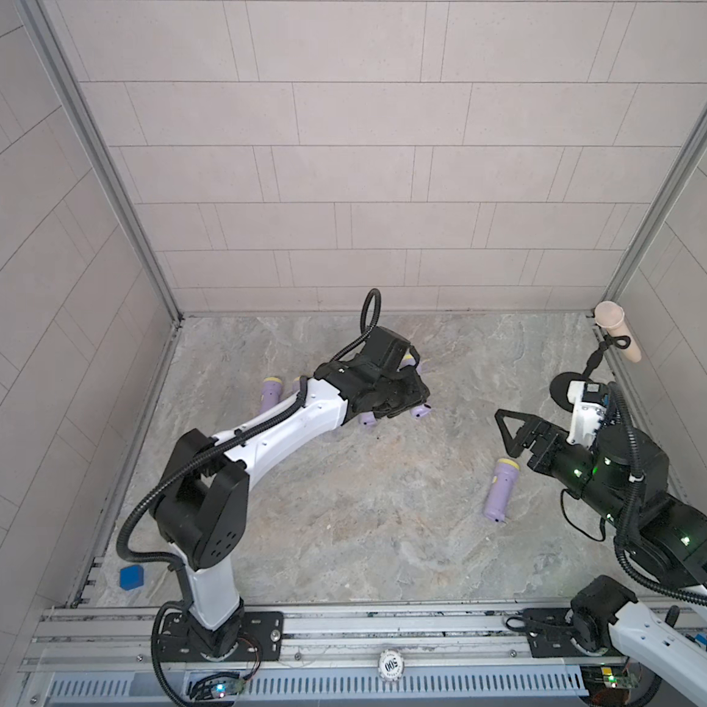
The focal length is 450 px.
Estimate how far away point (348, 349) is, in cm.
68.3
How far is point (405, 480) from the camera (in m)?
0.91
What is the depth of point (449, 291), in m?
1.20
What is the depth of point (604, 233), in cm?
106.3
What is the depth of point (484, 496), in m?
0.89
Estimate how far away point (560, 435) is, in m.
0.59
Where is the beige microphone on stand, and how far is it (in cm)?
(609, 315), 82.3 cm
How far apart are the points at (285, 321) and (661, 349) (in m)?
0.91
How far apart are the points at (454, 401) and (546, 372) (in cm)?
24.9
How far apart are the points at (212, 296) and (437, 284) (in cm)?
60.4
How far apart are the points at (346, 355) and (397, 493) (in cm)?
36.0
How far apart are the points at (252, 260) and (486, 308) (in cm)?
64.0
